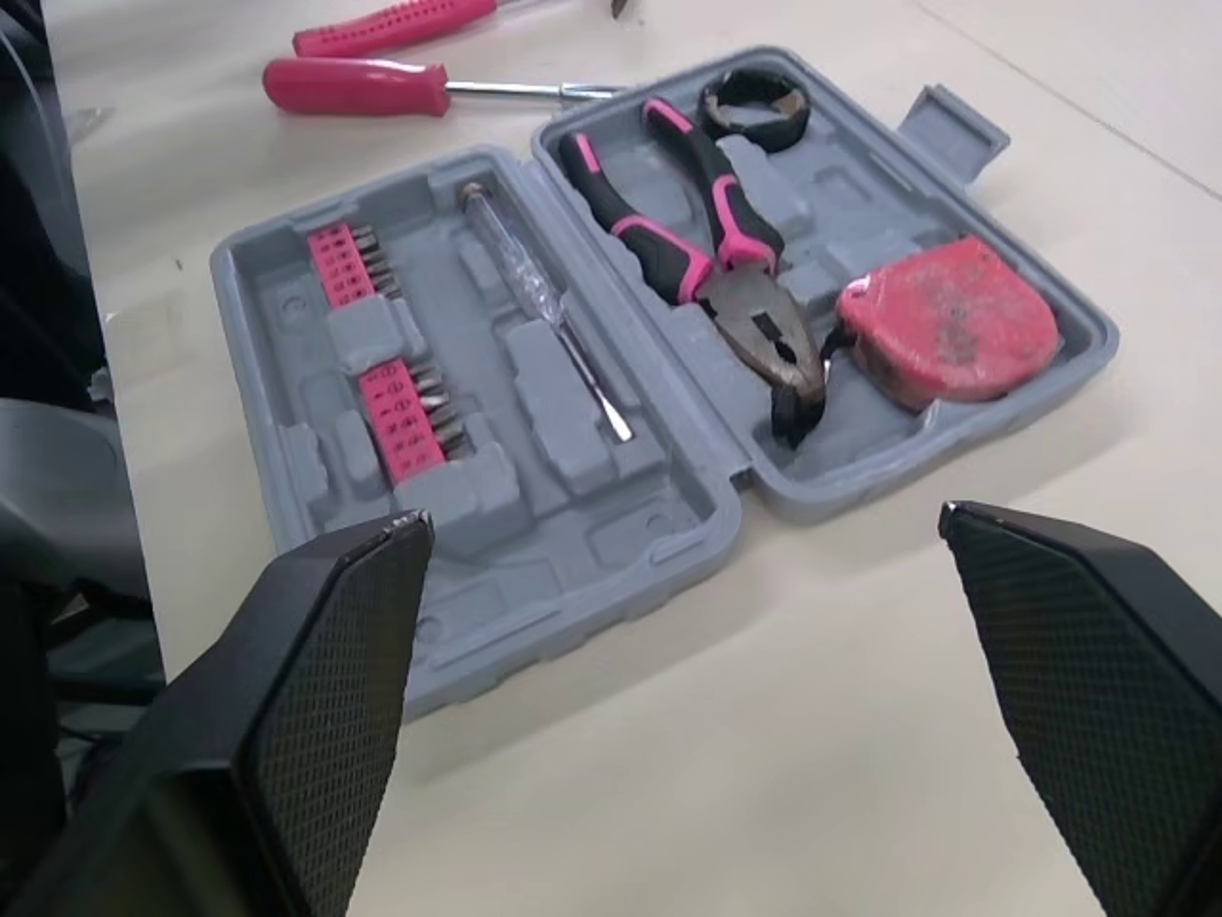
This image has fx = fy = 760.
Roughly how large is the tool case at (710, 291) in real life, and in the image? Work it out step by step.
Physical size ≈ 26.3 cm
Edge pixels: (267, 507), (997, 153)
Size in pixels = √((997 − 267)² + (507 − 153)²) = 811 px
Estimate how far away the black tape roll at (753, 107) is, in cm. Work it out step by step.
Physical size ≈ 4.5 cm
Edge pixels: (701, 94), (806, 120)
Size in pixels = √((806 − 701)² + (120 − 94)²) = 108 px
Depth = focal length × physical size ÷ size in pixels = 760 × 4.5 ÷ 108 = 31.7 cm
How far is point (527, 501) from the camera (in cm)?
22.0
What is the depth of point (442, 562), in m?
0.21
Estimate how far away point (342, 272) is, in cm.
27.0
